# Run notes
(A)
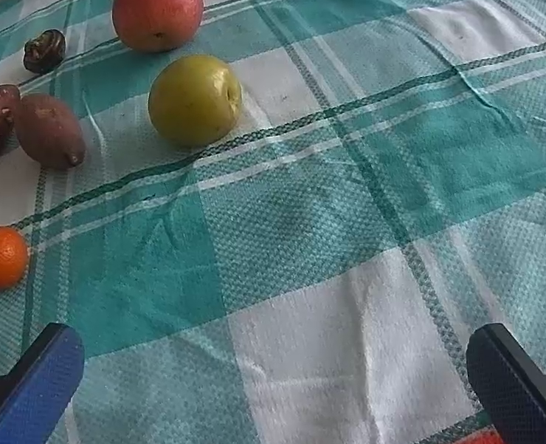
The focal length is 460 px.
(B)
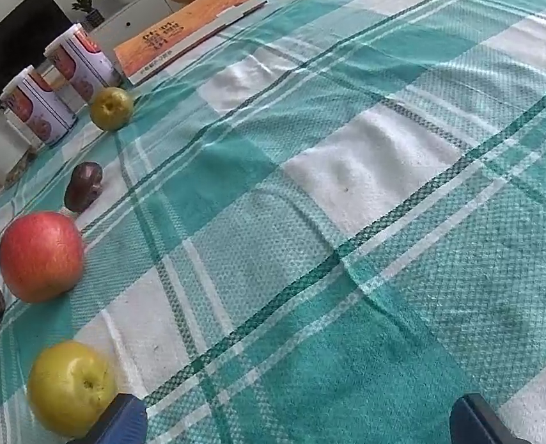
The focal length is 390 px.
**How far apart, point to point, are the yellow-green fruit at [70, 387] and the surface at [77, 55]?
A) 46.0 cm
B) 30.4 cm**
A

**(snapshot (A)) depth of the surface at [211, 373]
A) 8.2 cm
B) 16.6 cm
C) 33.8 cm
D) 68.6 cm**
B

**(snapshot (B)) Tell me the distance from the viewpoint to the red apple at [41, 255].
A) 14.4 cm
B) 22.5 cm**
B

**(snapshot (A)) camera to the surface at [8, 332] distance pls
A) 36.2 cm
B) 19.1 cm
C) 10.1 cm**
B

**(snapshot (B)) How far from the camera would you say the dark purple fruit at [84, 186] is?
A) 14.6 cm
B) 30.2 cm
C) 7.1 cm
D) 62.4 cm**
B

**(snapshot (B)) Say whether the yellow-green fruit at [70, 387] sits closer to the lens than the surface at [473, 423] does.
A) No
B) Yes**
A

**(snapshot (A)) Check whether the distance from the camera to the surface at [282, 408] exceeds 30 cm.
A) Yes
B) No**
B

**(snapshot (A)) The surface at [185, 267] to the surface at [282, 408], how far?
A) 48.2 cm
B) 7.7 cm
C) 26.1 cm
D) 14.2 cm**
B

